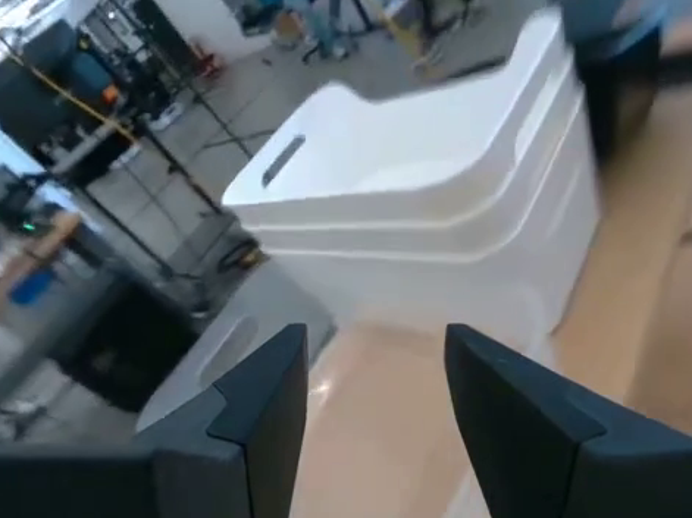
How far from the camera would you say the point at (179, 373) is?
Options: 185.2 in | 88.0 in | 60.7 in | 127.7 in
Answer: 88.0 in
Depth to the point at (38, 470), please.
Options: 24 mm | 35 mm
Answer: 35 mm
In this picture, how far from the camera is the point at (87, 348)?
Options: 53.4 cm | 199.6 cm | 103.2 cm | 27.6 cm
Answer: 199.6 cm
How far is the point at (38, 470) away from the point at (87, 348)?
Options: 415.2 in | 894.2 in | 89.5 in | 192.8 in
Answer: 89.5 in
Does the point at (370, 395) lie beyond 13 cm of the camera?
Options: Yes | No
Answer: Yes
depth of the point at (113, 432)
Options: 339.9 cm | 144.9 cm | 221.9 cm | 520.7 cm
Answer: 221.9 cm
